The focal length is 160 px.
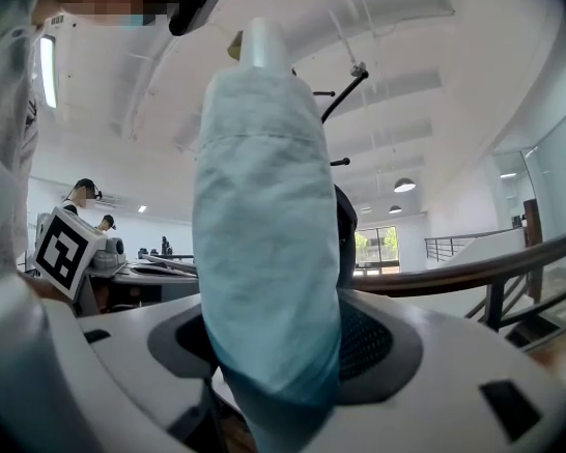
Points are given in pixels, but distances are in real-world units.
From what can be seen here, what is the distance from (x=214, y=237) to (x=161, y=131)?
13.314 ft

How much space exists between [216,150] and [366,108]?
3682mm

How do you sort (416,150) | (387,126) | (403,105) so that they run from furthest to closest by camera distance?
(416,150), (387,126), (403,105)

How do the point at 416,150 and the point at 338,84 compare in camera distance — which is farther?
the point at 416,150

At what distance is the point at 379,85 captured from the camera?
188.0 cm

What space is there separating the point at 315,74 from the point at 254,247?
10.086 ft

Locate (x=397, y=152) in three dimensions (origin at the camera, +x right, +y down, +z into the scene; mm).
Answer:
(3139, -1968, 3462)

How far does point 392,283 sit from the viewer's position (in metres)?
0.456

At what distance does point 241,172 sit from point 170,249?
7.247 metres

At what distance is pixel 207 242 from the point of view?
0.073 metres

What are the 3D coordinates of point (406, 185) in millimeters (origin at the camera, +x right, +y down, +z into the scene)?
(2773, -892, 2904)

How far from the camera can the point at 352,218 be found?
32.0 centimetres

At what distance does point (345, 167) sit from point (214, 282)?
16.156 ft

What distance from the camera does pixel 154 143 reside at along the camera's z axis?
2.756m

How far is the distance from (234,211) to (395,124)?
4.265 metres

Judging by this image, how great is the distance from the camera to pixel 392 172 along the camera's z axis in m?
4.236

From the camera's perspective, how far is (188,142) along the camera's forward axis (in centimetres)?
301.2

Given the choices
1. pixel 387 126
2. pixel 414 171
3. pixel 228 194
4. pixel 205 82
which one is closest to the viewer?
pixel 228 194

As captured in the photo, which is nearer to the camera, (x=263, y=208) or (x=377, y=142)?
(x=263, y=208)

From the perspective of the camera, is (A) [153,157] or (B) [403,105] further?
(A) [153,157]

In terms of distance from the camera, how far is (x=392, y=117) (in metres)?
2.507

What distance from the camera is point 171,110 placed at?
2.105 m

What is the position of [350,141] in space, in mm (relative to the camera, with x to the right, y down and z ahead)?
(1658, -2047, 3327)
